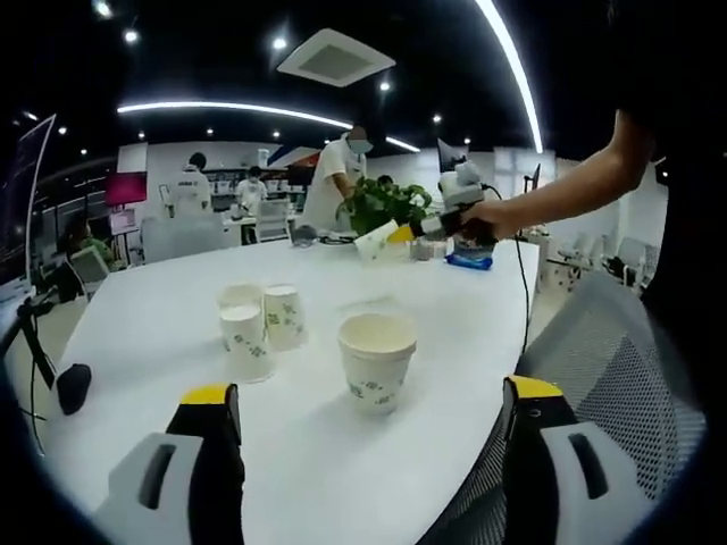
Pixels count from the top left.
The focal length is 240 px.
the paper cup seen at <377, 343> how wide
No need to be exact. About 58 millimeters
